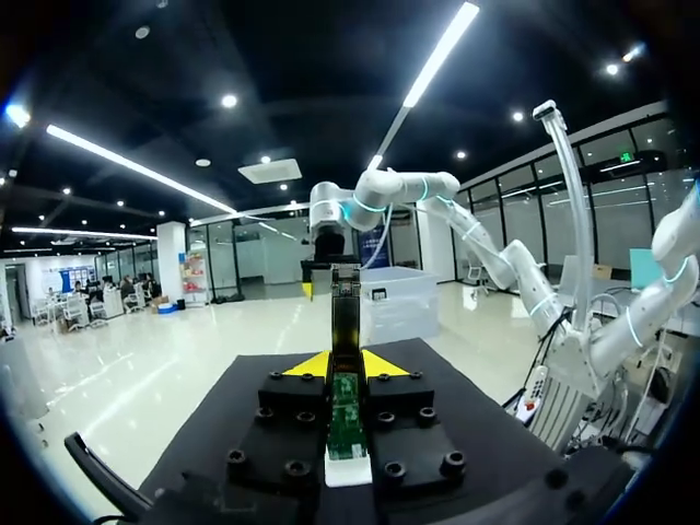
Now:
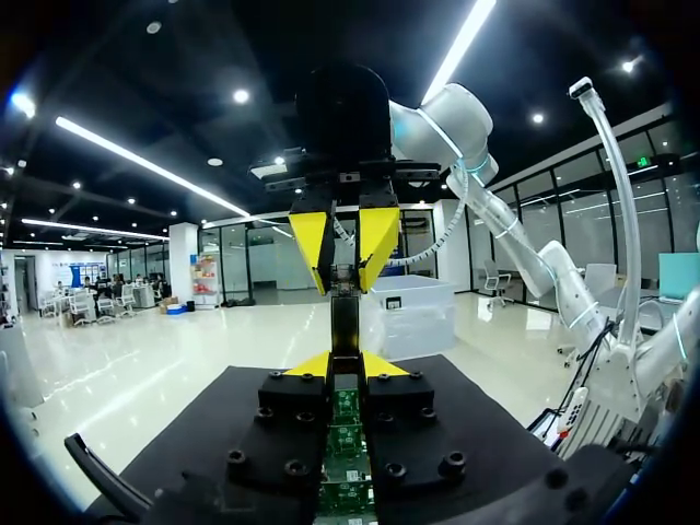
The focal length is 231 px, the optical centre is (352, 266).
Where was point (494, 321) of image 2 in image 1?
[479, 309]
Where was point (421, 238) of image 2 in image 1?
[405, 230]
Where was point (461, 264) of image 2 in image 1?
[444, 255]
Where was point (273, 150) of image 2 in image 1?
[260, 149]
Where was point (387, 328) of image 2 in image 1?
[374, 318]
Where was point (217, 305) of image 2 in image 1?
[206, 302]
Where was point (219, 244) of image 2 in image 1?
[206, 241]
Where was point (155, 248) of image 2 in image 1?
[143, 248]
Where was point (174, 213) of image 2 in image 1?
[162, 213]
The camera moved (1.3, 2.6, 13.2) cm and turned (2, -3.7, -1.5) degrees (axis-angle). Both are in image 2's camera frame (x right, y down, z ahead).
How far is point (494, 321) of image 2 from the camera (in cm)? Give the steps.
Same point in image 1: (479, 309)
Lens distortion: too large to triangulate
Depth ~ 320.4 cm
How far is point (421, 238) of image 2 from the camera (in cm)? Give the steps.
Same point in image 1: (405, 230)
Lens distortion: small
Without the rotation = (405, 230) rotated by (-2, 3.7, 1.5) degrees = (422, 239)
Shift in x = 422 - 421 = 1 px, too small to triangulate
Depth ~ 564.1 cm
